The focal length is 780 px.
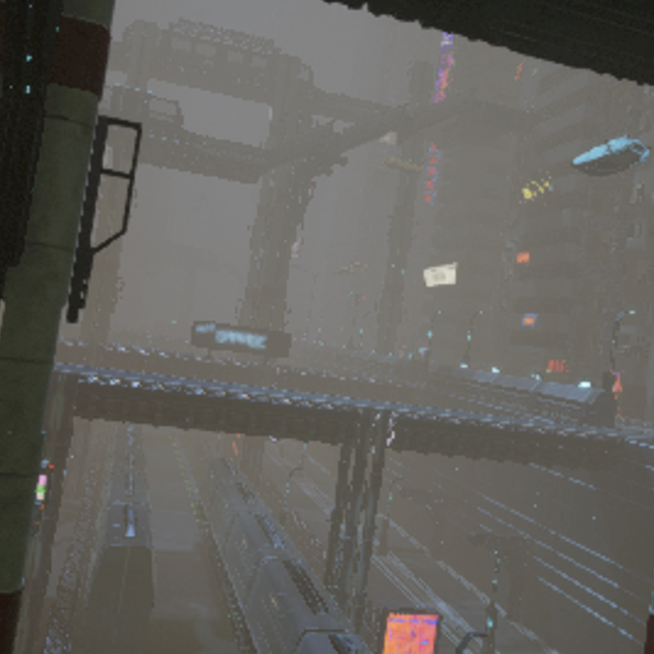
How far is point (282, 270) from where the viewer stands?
74547 mm

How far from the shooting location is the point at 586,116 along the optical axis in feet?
213

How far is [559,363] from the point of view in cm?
6853

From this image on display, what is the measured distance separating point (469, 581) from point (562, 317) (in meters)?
23.6

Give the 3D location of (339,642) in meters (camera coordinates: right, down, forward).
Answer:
(0.48, 10.09, 25.54)

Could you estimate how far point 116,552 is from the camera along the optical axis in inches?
1370

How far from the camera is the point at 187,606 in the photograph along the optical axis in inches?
1774

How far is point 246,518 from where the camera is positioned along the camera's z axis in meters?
43.2

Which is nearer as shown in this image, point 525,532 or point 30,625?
point 30,625

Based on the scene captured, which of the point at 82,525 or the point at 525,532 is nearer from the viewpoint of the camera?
the point at 525,532

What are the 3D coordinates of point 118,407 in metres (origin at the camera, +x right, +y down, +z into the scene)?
(-8.50, 3.27, 32.96)

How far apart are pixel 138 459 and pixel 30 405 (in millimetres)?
47938

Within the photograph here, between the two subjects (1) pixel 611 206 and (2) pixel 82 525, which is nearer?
(2) pixel 82 525

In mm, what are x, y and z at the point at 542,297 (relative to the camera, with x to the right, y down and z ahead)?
(19133, -2700, 68027)

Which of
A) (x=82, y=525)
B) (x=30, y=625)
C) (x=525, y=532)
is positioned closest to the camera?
(x=30, y=625)

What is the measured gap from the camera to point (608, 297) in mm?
63152

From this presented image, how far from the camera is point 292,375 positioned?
64985 mm

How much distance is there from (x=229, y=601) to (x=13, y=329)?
101 ft

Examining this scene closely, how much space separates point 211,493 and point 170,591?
8185 mm

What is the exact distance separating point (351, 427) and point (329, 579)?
805 cm

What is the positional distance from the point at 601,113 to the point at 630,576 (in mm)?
41092

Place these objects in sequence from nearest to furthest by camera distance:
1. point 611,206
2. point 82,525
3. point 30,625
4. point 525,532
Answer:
1. point 30,625
2. point 525,532
3. point 82,525
4. point 611,206

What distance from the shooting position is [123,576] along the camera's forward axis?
3489 cm
